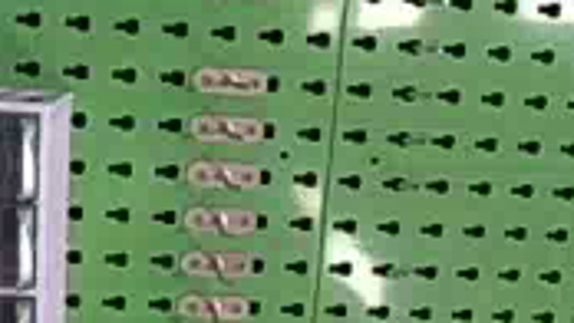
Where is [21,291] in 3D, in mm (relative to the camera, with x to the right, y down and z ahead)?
(-229, 112, 591)

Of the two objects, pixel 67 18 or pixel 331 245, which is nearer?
pixel 67 18

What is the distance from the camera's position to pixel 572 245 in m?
0.85

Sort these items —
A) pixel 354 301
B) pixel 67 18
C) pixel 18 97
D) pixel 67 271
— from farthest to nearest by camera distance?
pixel 354 301 > pixel 67 271 > pixel 67 18 > pixel 18 97

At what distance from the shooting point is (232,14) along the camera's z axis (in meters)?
0.74

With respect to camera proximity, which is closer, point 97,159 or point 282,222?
point 97,159

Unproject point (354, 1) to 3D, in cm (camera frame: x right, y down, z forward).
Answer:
(6.8, -16.6, 75.7)

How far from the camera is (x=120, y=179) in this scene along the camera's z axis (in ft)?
2.44

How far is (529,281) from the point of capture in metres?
0.85

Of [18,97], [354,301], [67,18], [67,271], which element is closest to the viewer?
[18,97]

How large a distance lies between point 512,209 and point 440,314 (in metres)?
0.14

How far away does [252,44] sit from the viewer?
2.446 ft

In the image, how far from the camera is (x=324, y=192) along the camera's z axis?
2.583 ft

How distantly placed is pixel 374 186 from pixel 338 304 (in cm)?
14.5

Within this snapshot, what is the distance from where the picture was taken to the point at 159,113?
0.74 m

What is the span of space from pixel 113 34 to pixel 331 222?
12.16 inches

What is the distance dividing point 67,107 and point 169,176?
14.2cm

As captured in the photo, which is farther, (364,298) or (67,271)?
(364,298)

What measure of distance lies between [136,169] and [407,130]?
29.5cm

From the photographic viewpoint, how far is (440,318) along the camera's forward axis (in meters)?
0.84

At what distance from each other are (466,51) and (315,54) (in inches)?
6.55

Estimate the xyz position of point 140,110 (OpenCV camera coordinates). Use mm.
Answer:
(-154, -53, 736)

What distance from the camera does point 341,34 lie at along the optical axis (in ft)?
2.50
